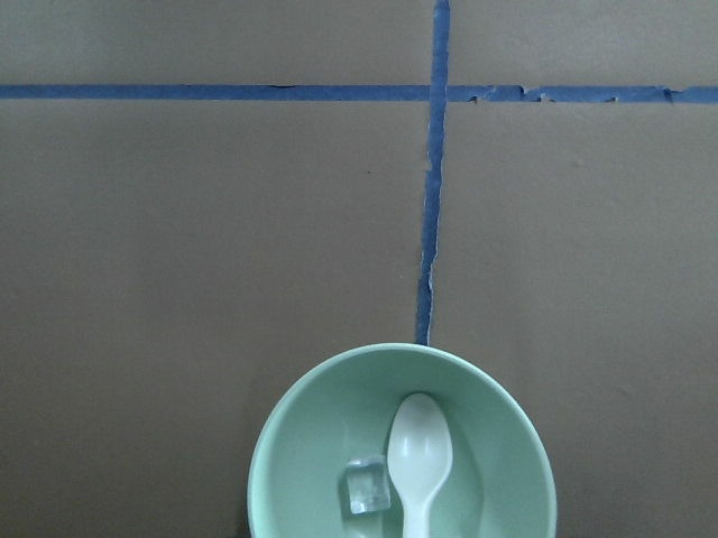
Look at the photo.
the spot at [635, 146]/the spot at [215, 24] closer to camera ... spot at [635, 146]
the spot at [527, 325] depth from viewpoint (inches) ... 11
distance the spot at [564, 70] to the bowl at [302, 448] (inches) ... 10
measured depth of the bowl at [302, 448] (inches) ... 10
